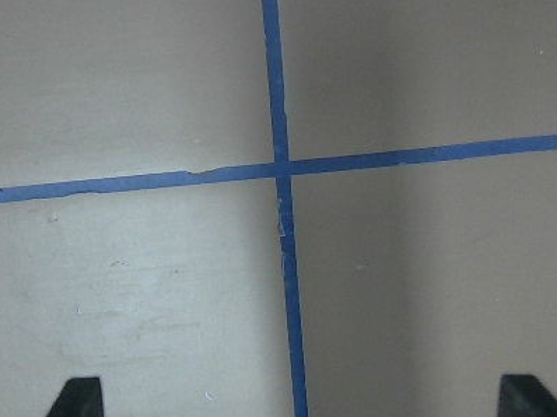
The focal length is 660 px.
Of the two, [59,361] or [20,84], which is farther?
[59,361]

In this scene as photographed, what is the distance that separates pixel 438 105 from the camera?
0.43m

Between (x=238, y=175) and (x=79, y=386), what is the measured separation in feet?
1.00

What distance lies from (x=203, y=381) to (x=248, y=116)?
19.1cm

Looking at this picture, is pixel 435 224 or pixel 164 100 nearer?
pixel 164 100

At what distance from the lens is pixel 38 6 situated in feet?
1.32

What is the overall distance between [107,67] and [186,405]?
241mm

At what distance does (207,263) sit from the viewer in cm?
44.5

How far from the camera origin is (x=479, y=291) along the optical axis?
0.46 metres

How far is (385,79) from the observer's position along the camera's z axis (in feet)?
1.39

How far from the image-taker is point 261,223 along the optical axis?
1.445 ft

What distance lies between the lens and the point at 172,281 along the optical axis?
0.45m

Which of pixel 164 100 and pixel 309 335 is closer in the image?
pixel 164 100

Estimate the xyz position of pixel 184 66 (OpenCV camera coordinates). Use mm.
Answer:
(-60, -90, 414)

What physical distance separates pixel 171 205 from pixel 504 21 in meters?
0.24

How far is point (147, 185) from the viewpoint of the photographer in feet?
1.41

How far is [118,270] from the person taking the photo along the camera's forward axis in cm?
44.3

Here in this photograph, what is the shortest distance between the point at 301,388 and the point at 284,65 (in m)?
0.23

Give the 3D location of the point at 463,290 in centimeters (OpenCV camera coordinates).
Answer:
(12.8, 5.7, 45.8)

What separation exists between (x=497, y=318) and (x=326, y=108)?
0.19 m

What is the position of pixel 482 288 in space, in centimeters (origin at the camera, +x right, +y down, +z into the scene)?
(14.1, 5.6, 45.9)
